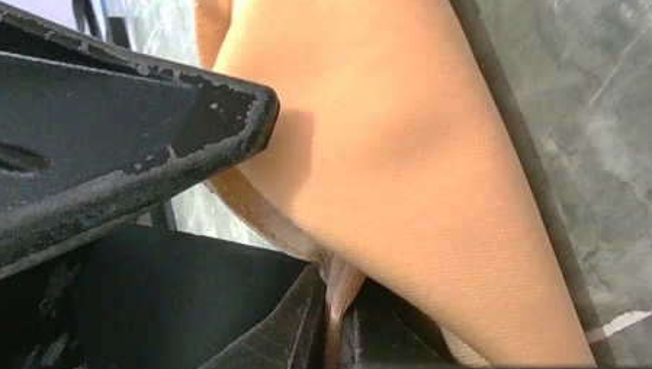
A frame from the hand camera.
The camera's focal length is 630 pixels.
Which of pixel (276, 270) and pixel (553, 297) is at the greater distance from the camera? pixel (276, 270)
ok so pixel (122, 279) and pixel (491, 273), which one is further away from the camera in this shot pixel (122, 279)
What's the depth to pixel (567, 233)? 3.9 in
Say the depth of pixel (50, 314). 6.7 in
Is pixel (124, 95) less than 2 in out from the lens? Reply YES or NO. NO
